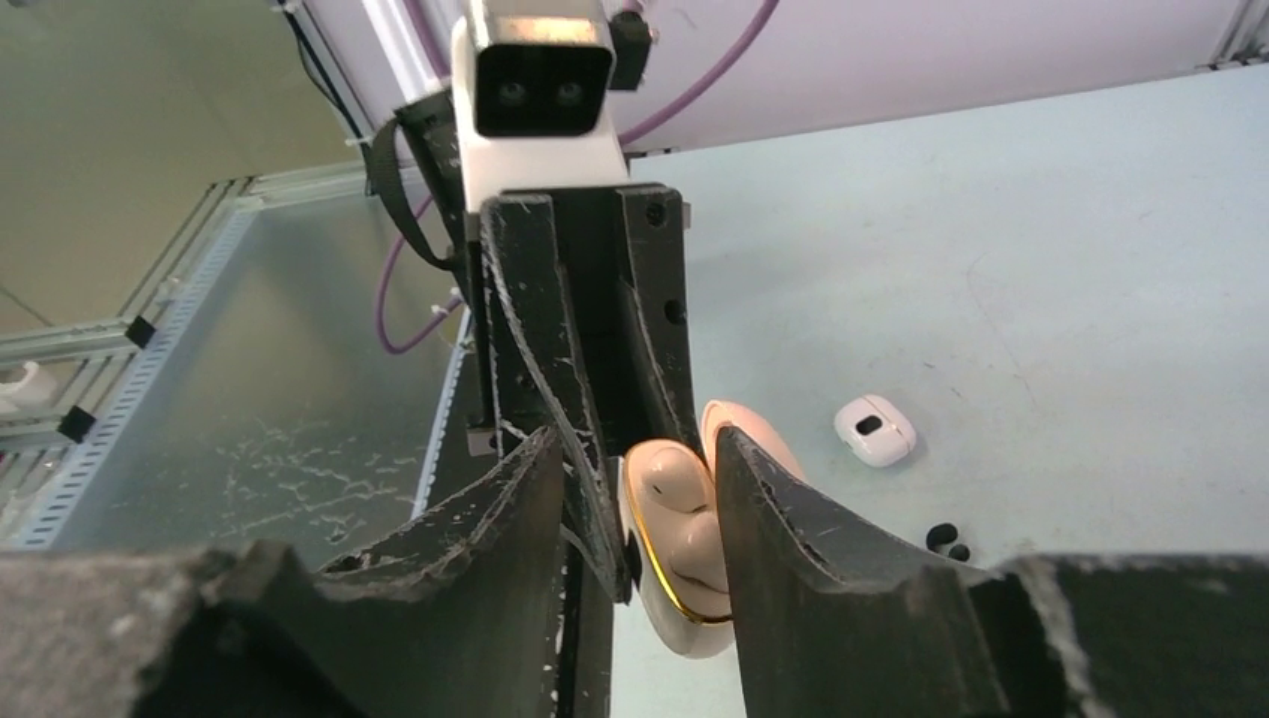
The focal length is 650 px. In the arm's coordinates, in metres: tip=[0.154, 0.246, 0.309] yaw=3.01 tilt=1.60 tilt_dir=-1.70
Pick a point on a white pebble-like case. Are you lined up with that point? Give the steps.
White pebble-like case: pixel (876, 433)
Where the gripper would land if lowered straight down: (649, 476)
Error right in the picture ~ 0.120 m
Error up in the picture ~ 0.174 m
Picture right, in the arm's axes = (cos(yaw), sin(yaw)) = (cos(3.01), sin(3.01)) = (-0.991, 0.131)
Picture up, in the arm's axes = (-sin(yaw), cos(yaw)) = (-0.131, -0.991)
Move = error right * picture right + error up * picture up = 0.120 * (-0.991, 0.131) + 0.174 * (-0.131, -0.991) = (-0.142, -0.157) m
Target = tip + move = (0.154, 0.246) + (-0.142, -0.157) = (0.012, 0.089) m
Length of the move = sqrt((-0.142)**2 + (-0.157)**2) = 0.212 m
Lined up (within 0.02 m)? 0.212 >= 0.02, so no
